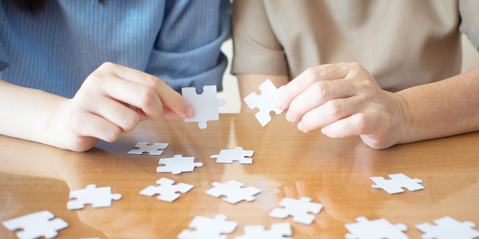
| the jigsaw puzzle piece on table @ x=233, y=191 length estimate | 0.05 m |
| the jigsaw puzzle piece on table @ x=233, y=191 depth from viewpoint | 0.47 m |
